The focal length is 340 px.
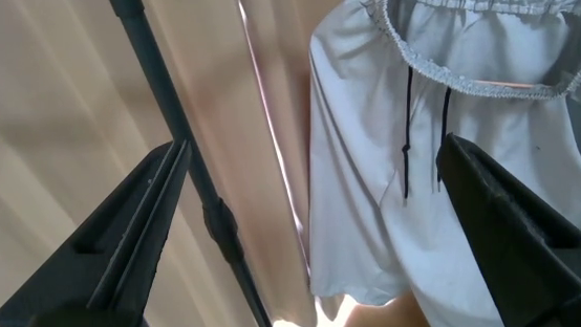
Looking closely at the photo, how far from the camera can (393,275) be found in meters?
0.69

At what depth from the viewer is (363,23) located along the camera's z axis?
0.40 meters

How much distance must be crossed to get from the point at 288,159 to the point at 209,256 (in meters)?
0.27

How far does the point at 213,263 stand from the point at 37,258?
12.49 inches

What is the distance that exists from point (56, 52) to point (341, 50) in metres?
0.36

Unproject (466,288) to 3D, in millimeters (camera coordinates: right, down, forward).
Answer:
(277, 198, 535)

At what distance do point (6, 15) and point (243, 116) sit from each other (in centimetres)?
31.8

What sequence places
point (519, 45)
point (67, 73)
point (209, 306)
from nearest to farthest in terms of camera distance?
1. point (519, 45)
2. point (67, 73)
3. point (209, 306)

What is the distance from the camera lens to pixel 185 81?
497 mm

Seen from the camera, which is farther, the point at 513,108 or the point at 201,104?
the point at 201,104

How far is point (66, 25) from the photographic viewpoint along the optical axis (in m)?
0.41

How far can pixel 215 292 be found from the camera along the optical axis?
2.591 ft

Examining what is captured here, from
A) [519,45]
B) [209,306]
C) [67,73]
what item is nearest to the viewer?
[519,45]

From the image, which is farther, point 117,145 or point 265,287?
point 265,287

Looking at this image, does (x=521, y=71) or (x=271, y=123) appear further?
(x=271, y=123)

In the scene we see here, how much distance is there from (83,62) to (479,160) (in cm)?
48.0

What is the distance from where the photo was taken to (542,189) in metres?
0.35

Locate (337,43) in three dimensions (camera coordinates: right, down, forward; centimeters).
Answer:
(5.9, -15.2, 42.9)

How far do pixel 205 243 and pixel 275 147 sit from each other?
252 millimetres

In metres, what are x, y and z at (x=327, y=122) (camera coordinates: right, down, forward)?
(0.056, -0.063, 0.516)

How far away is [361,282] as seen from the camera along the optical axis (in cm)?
71.5

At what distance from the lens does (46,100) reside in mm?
450

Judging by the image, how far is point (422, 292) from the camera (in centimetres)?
58.7
